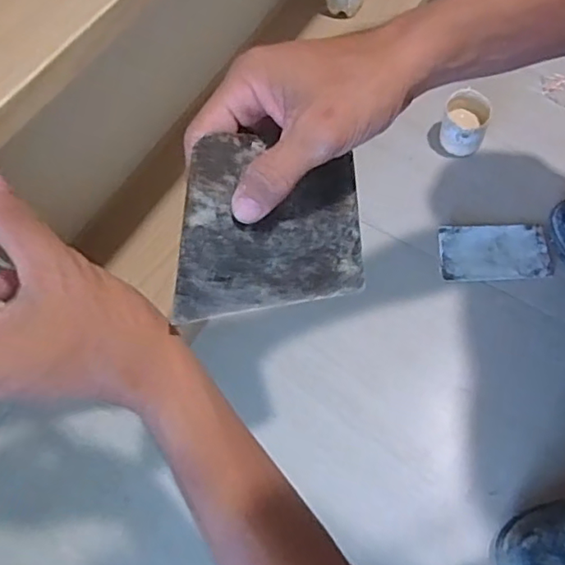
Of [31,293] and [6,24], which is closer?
[31,293]

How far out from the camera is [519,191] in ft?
2.36

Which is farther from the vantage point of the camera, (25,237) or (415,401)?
(415,401)

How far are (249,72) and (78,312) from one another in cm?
14.1

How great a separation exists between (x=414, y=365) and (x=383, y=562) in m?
0.21

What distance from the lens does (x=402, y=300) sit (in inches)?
27.48

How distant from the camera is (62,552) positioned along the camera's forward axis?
0.66 m

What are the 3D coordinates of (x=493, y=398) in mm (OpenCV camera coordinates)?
(247, 133, 641)

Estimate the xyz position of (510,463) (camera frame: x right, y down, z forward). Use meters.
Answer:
(0.253, 0.197, 0.616)

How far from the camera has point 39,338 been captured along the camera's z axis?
0.902 feet

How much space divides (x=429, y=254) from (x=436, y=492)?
11.00 inches

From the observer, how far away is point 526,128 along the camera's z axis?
29.45 inches

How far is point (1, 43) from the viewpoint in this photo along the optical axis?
0.32 meters

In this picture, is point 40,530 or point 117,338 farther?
point 40,530

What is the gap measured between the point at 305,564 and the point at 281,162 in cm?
19.9

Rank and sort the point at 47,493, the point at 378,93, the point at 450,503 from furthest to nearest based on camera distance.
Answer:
the point at 47,493 > the point at 450,503 > the point at 378,93

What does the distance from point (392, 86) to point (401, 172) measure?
518mm

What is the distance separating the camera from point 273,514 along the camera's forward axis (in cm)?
29.7

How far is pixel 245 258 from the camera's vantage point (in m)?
0.31

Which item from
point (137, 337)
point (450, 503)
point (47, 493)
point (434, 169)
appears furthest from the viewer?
point (434, 169)

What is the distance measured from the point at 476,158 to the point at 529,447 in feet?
1.24

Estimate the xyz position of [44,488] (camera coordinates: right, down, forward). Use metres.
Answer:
(-0.256, 0.221, 0.679)

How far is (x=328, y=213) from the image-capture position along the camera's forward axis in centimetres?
33.6
